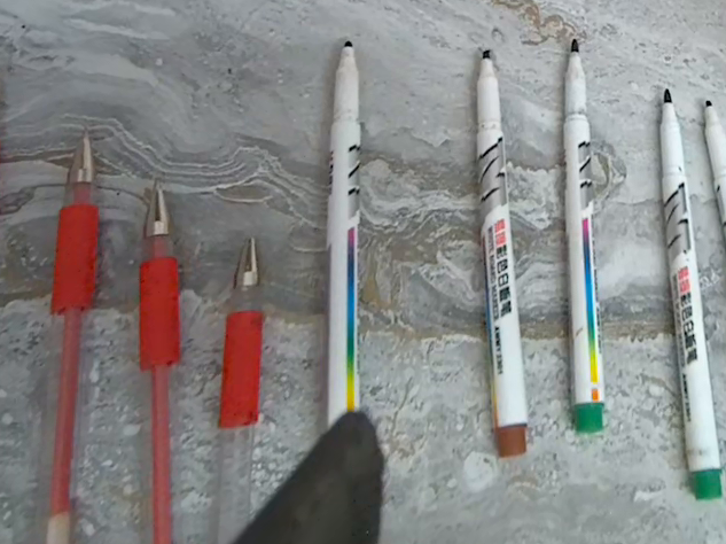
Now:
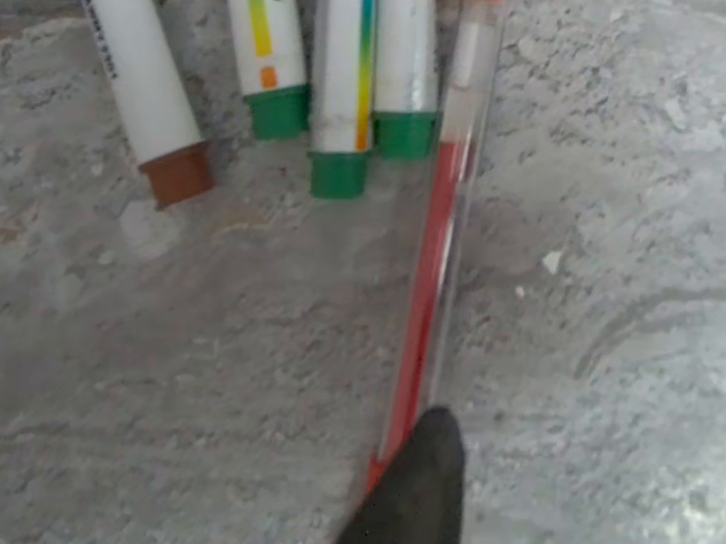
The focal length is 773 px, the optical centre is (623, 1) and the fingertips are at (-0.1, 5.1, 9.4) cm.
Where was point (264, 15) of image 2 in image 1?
[595, 360]
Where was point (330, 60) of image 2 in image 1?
[606, 394]
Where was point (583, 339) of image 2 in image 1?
out of view
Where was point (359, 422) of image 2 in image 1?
out of view
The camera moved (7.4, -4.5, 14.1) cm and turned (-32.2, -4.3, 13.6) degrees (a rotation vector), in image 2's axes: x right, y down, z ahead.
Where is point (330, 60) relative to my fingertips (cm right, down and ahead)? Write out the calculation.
In image 1: (606, 394)
Lens distortion: small
Corrected for the turn = (606, 394) rotated by (32.2, 4.3, -13.6) degrees = (698, -79)
Shift in x = 698 − 330 = 368 px
Pixels from centre = 698 − 623 = 75 px
Depth = (focal length × move right − pixels from centre × move ahead) ÷ shift = (773 × 7.4 − 75 × 14.1) ÷ 368 = (5720.2 − 1057.5) ÷ 368 = 4662.7 ÷ 368 = 12.7 cm
Right of the camera = (x − centre x) × depth ÷ focal length = (330 − 623) × 12.7 ÷ 773 = -4.8 cm
Down from the camera = (y − centre y) × depth ÷ focal length = (60 − 1) × 12.7 ÷ 773 = 1.0 cm
Offset = (right, down, depth) − fingertips = (-4.8, 1.0, 12.7) − (-0.1, 5.1, 9.4) = (-4.7, -4.1, 3.3) cm
If I closed now, would that point be between the fingertips? no
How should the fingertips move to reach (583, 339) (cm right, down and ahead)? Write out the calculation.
In image 1: out of view, so can't triangulate
Estimated depth ≈ 14.3 cm
Right of the camera ≈ -0.7 cm
Down from the camera ≈ 5.8 cm
Offset = (right, down, depth) − fingertips = (-0.7, 5.8, 14.3) − (-0.1, 5.1, 9.4) = (-0.6, 0.7, 4.9) cm
If I closed now, would that point be between the fingertips? no
